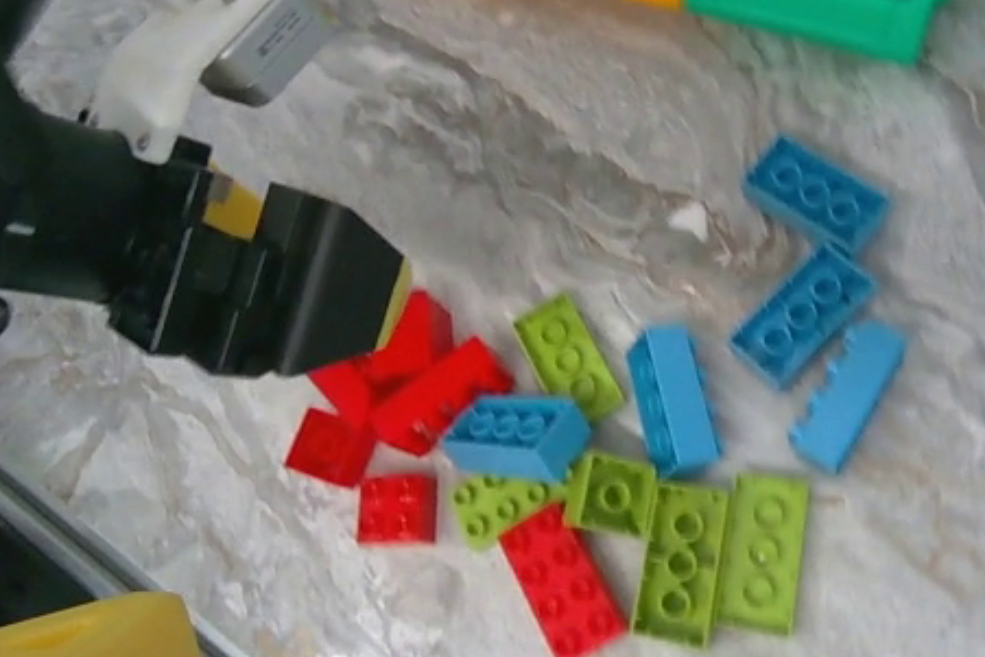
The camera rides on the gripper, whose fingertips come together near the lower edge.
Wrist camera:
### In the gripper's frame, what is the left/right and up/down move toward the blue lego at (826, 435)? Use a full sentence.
To center the blue lego at (826, 435) on the tool axis, the gripper moves 9.1 cm to the right and 12.4 cm down.

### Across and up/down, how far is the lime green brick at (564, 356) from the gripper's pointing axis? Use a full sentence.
In the tool frame, pointing the fingers straight at the lime green brick at (564, 356) calls for a shift of 1.9 cm to the left and 12.7 cm down.

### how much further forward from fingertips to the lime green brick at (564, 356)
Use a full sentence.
The remaining forward travel before the fingers are even with the lime green brick at (564, 356) is 29.3 cm.

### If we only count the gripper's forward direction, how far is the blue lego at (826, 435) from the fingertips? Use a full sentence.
Projected onto the approach axis, the distance from the fingertips to the blue lego at (826, 435) comes to 22.2 cm.

